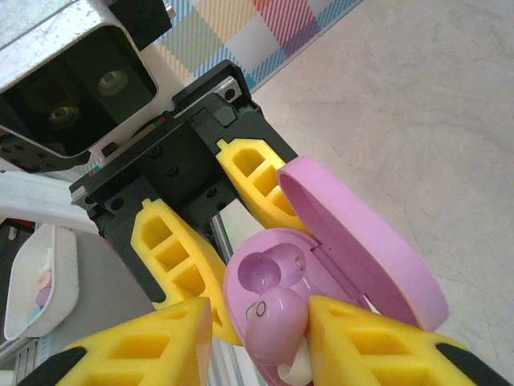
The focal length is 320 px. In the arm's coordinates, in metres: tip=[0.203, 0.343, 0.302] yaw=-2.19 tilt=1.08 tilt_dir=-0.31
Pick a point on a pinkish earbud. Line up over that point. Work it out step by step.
Pinkish earbud: at (279, 315)
Where the gripper would land: (258, 313)
Offset right in the picture ≈ 0.011 m
Offset up in the picture ≈ -0.003 m
Picture right, in the arm's axes = (cos(yaw), sin(yaw)) = (cos(-2.19), sin(-2.19)) = (-0.580, -0.814)
Picture up, in the arm's axes = (-sin(yaw), cos(yaw)) = (0.814, -0.580)
Move = offset right × picture right + offset up × picture up = 0.011 × (-0.580, -0.814) + (-0.003) × (0.814, -0.580) = (-0.009, -0.007) m
New position = tip + move = (0.203, 0.343) + (-0.009, -0.007) = (0.194, 0.336) m
Length of the move = √((-0.009)² + (-0.007)²) = 0.011 m
Lined up before the move (within 0.02 m)? 0.011 < 0.02, so yes
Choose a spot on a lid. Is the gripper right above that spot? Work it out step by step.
Lid: at (382, 267)
Where the gripper would land: (258, 313)
Offset right in the picture ≈ 0.039 m
Offset up in the picture ≈ 0.003 m
Picture right, in the arm's axes = (cos(yaw), sin(yaw)) = (cos(-2.19), sin(-2.19)) = (-0.580, -0.814)
Picture up, in the arm's axes = (-sin(yaw), cos(yaw)) = (0.814, -0.580)
Move = offset right × picture right + offset up × picture up = 0.039 × (-0.580, -0.814) + 0.003 × (0.814, -0.580) = (-0.020, -0.033) m
New position = tip + move = (0.203, 0.343) + (-0.020, -0.033) = (0.183, 0.310) m
Length of the move = √((-0.020)² + (-0.033)²) = 0.039 m
Lined up (within 0.02 m)? 0.039 ≥ 0.02, so no
